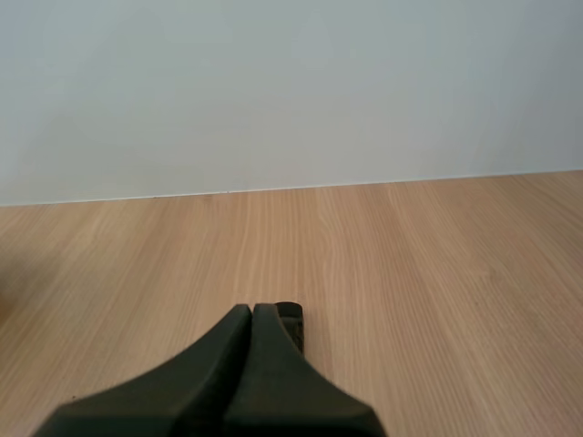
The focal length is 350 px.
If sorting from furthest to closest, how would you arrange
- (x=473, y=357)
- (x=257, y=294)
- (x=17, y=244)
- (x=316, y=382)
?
1. (x=17, y=244)
2. (x=257, y=294)
3. (x=473, y=357)
4. (x=316, y=382)

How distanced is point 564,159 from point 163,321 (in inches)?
18.70

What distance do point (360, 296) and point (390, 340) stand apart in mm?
45

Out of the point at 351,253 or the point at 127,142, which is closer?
the point at 351,253

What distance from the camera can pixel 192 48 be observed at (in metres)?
0.34

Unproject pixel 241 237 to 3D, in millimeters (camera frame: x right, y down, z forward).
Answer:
(-53, 15, 362)

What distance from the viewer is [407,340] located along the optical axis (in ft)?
0.82

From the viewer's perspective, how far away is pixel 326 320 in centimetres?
27.0

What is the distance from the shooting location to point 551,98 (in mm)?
375

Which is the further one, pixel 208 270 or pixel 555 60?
pixel 555 60

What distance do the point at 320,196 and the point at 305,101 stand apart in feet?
0.35

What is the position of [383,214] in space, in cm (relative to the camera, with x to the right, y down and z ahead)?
(9.5, -0.8, 37.8)

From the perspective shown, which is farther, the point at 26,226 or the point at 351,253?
the point at 26,226

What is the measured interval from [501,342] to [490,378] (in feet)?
0.10

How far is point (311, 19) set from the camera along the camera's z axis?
0.33 metres

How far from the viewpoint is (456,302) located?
275mm

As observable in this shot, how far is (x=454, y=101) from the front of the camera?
37.5cm

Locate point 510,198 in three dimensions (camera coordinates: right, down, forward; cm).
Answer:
(23.9, -2.6, 38.6)

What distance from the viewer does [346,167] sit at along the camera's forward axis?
0.42 meters

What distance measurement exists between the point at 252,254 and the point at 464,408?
0.21 m

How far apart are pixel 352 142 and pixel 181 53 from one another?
199 millimetres

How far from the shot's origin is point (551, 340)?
0.796 feet

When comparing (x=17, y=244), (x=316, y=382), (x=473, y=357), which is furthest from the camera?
(x=17, y=244)
